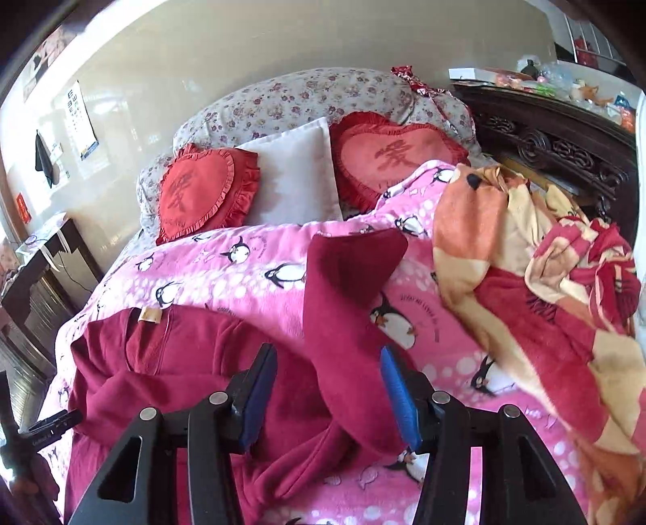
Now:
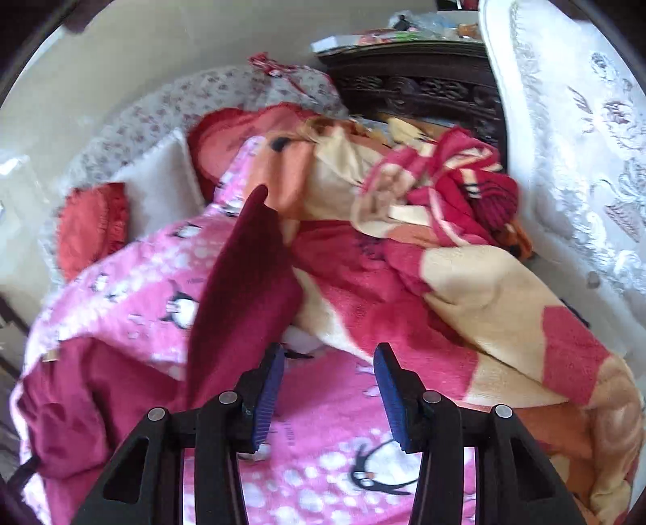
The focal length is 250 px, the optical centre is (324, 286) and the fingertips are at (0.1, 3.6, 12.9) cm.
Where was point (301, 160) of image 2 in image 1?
[497, 207]
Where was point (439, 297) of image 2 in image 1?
[596, 366]
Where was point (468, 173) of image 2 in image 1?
[618, 270]
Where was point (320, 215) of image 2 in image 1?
[499, 264]
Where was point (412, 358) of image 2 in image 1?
[580, 410]
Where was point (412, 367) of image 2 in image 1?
[578, 417]
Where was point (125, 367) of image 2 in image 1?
[296, 368]
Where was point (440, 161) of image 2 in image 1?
[599, 251]
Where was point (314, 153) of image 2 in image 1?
[507, 204]
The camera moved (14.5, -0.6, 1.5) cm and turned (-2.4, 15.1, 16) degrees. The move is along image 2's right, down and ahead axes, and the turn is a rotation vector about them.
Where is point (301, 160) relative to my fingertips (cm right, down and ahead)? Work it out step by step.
In image 1: (497, 207)
Lens distortion: too large to triangulate
Depth ≈ 28.9 cm
Right of the camera ≈ -3.0 cm
Down from the camera ≈ -16.2 cm
From the fingertips = (right, down, depth) - fingertips = (-3.0, -16.2, 28.9) - (0.1, 3.6, 12.9) = (-3.1, -19.8, 16.0) cm
Between the fingers? no
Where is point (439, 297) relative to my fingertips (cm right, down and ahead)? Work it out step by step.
In image 1: (596, 366)
Lens distortion: too large to triangulate
Depth ≈ 16.2 cm
Right of the camera ≈ 8.0 cm
Down from the camera ≈ 0.7 cm
From the fingertips = (right, down, depth) - fingertips = (8.0, 0.7, 16.2) - (0.1, 3.6, 12.9) = (7.9, -2.9, 3.3) cm
Between the fingers? no
